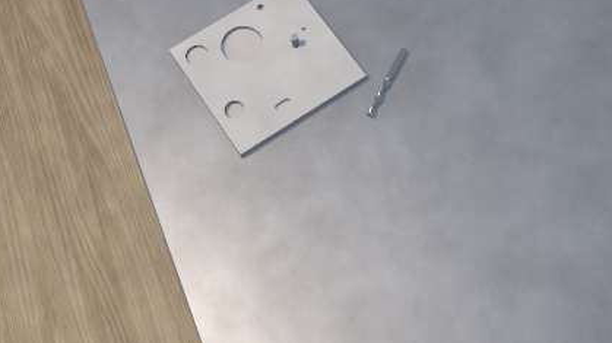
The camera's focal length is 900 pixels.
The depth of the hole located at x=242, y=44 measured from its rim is 0.7 centimetres.
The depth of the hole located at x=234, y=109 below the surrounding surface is 0.7 centimetres.
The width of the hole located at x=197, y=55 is 2.4 centimetres.
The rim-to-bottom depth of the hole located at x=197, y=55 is 0.6 centimetres.
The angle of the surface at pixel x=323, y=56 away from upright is 90 deg.
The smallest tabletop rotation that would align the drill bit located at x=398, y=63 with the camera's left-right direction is 63 deg.
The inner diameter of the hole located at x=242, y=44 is 4.4 centimetres.
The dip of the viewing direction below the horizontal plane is 70 deg.
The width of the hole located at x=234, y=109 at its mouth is 2.0 centimetres.
